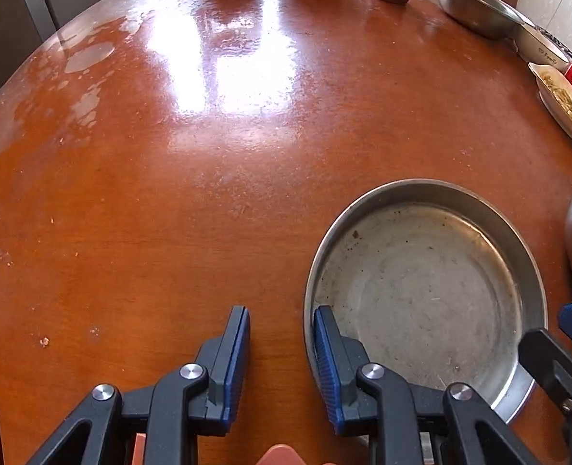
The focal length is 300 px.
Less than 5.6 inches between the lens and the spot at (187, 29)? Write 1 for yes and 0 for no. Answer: 0
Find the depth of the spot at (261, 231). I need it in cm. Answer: Approximately 14.7 centimeters.
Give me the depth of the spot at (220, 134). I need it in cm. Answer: 17.3 centimeters from the camera.
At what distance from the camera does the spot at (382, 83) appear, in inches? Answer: Close to 8.2 inches.
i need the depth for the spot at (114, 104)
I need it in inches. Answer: 7.2 inches or so.
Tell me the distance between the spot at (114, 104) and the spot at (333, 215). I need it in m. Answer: Straight line: 0.183 meters.
